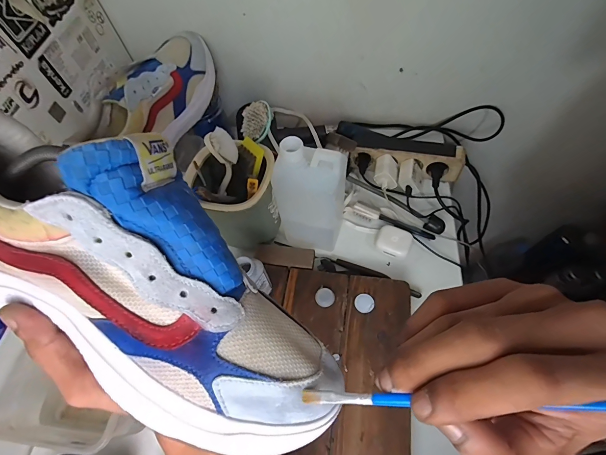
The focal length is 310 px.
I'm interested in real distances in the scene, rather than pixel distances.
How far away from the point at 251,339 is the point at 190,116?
430mm

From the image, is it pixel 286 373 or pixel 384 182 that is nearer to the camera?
pixel 286 373

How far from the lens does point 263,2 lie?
1.606ft

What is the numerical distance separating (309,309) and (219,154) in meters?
0.245

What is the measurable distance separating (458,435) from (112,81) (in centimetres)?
56.3

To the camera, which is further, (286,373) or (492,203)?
(492,203)

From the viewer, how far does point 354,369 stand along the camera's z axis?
1.343 feet

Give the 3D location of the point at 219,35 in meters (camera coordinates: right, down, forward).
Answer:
(-0.144, -0.330, 0.541)

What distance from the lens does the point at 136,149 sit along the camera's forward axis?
0.154 m

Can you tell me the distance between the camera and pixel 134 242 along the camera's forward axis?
15.9 centimetres

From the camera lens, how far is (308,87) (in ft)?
1.987

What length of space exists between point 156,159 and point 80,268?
7.1 centimetres

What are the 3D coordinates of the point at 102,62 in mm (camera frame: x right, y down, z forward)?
(-333, -274, 523)

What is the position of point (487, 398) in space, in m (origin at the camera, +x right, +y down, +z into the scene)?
(0.071, 0.066, 0.121)

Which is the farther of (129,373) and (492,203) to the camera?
(492,203)

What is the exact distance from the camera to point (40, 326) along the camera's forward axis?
187 millimetres

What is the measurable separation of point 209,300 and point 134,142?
0.089m

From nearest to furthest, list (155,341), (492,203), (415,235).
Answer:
(155,341)
(415,235)
(492,203)

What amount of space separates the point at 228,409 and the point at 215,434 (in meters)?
0.016

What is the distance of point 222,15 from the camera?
0.513m

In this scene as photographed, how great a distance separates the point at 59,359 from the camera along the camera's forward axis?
0.189 meters

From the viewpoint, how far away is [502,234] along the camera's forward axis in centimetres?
108.7

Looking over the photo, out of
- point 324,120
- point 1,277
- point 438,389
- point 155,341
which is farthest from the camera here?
point 324,120
